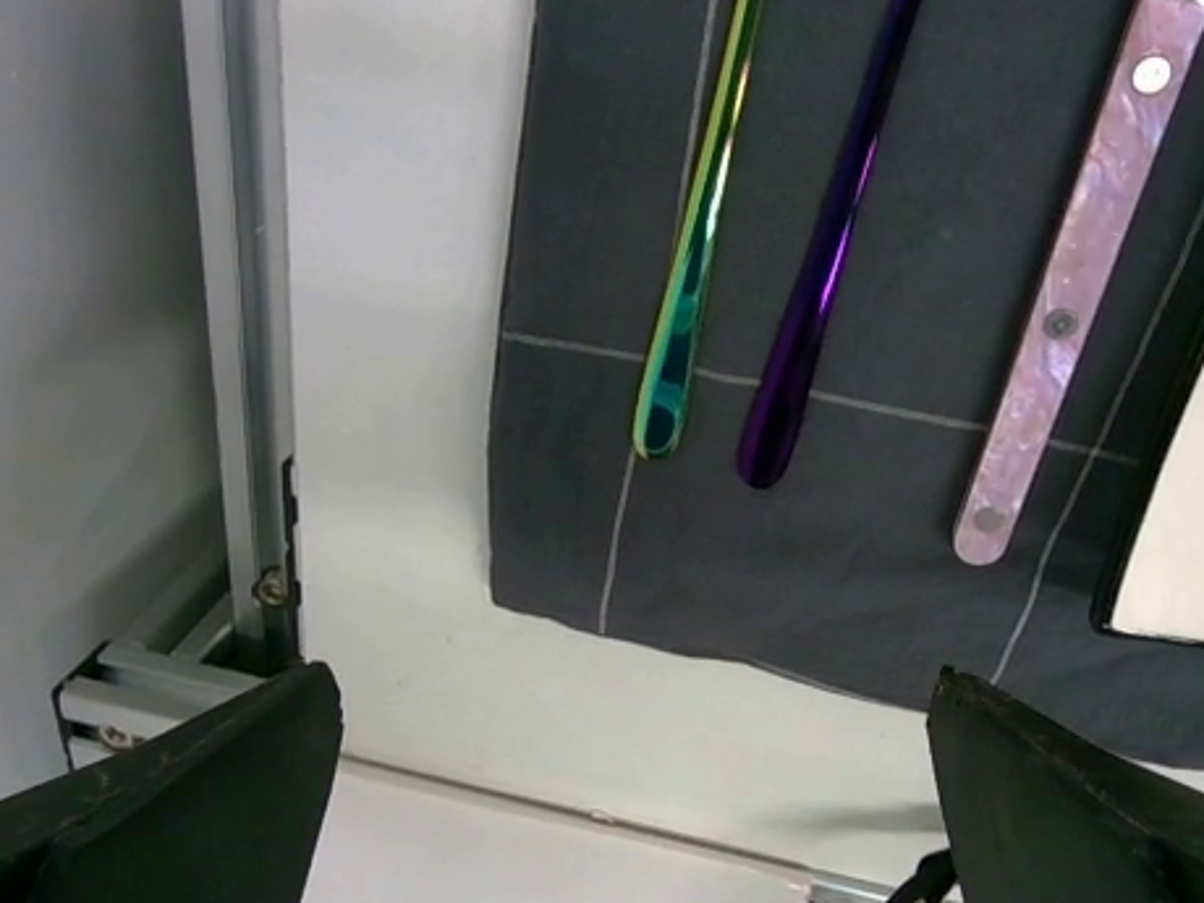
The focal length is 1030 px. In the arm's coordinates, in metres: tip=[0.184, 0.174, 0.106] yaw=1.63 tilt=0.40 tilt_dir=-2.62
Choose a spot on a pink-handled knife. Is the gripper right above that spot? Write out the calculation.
Pink-handled knife: at (1171, 17)
Where the gripper would land: (725, 435)
Gap right in the image ≈ 0.077 m
Gap up in the image ≈ 0.085 m
Image right, in the arm's axes = (cos(yaw), sin(yaw)) = (cos(1.63), sin(1.63)) = (-0.059, 0.998)
Image up, in the arm's axes = (-sin(yaw), cos(yaw)) = (-0.998, -0.059)
Move = gap right · image right + gap up · image up = 0.077 · (-0.059, 0.998) + 0.085 · (-0.998, -0.059) = (-0.089, 0.072) m
Target = tip + move = (0.184, 0.174) + (-0.089, 0.072) = (0.095, 0.246) m
Length of the move = √((-0.089)² + 0.072²) = 0.114 m
Lined up (within 0.02 m)? 0.114 ≥ 0.02, so no
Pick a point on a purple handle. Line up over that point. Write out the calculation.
Purple handle: at (786, 383)
Where the gripper would land: (725, 435)
Gap right in the image ≈ 0.014 m
Gap up in the image ≈ 0.012 m
Image right, in the arm's axes = (cos(yaw), sin(yaw)) = (cos(1.63), sin(1.63)) = (-0.059, 0.998)
Image up, in the arm's axes = (-sin(yaw), cos(yaw)) = (-0.998, -0.059)
Move = gap right · image right + gap up · image up = 0.014 · (-0.059, 0.998) + 0.012 · (-0.998, -0.059) = (-0.013, 0.013) m
Target = tip + move = (0.184, 0.174) + (-0.013, 0.013) = (0.171, 0.187) m
Length of the move = √((-0.013)² + 0.013²) = 0.018 m
Lined up before moving (within 0.02 m)? 0.018 < 0.02, so yes
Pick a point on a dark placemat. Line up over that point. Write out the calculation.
Dark placemat: at (828, 579)
Where the gripper would land: (725, 435)
Gap right in the image ≈ 0.026 m
Gap up in the image ≈ -0.036 m
Image right, in the arm's axes = (cos(yaw), sin(yaw)) = (cos(1.63), sin(1.63)) = (-0.059, 0.998)
Image up, in the arm's axes = (-sin(yaw), cos(yaw)) = (-0.998, -0.059)
Move = gap right · image right + gap up · image up = 0.026 · (-0.059, 0.998) + (-0.036) · (-0.998, -0.059) = (0.034, 0.028) m
Target = tip + move = (0.184, 0.174) + (0.034, 0.028) = (0.218, 0.202) m
Length of the move = √(0.034² + 0.028²) = 0.044 m
Lined up before moving (within 0.02 m)? 0.044 ≥ 0.02, so no
